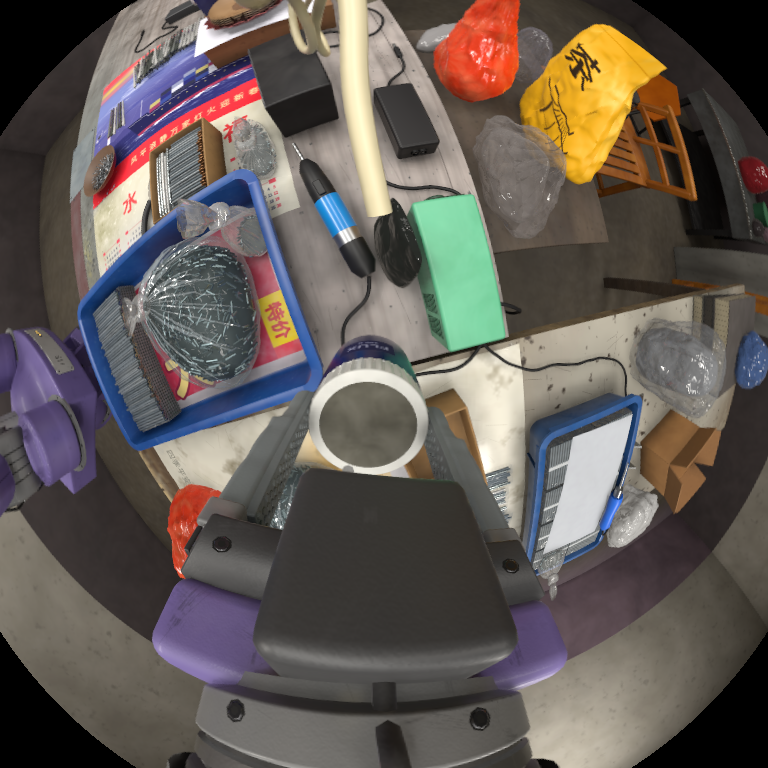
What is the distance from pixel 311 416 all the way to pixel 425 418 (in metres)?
0.06

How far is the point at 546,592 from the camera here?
79.04 inches

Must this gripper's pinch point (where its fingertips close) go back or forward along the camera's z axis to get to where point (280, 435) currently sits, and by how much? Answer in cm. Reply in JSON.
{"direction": "back", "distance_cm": 5.8}

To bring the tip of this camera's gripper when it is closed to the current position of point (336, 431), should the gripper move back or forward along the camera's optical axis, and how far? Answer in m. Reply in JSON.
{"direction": "back", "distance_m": 0.019}

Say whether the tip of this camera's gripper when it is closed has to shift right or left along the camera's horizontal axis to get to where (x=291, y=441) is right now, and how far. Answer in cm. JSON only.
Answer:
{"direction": "left", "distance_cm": 3.0}

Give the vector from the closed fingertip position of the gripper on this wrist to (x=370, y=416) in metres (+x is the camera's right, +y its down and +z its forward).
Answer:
(0.002, 0.001, -0.021)

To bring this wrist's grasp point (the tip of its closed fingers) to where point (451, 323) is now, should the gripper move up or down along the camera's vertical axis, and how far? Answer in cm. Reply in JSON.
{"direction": "up", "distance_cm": 7.2}

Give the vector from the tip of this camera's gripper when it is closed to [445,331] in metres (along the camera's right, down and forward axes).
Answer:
(0.066, -0.065, 0.080)

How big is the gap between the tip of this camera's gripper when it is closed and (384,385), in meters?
0.03

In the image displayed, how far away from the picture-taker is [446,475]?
4.34 inches

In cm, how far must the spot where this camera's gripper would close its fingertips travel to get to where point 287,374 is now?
20.0

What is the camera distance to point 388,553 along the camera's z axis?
3.2 cm

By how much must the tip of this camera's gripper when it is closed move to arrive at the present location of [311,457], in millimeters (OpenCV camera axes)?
(-99, 93, 223)

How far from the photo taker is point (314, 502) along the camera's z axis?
3.9cm

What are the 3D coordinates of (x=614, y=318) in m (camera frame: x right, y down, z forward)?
(0.373, -0.106, 0.328)

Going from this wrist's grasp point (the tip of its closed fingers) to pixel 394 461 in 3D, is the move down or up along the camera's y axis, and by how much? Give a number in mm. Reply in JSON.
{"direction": "down", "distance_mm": 29}

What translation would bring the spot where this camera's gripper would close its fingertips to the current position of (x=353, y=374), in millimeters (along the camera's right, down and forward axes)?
(-6, -22, -29)

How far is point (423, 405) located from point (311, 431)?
63 mm

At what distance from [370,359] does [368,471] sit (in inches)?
2.61

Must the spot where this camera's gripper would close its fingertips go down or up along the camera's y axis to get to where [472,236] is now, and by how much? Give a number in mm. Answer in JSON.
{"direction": "up", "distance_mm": 150}
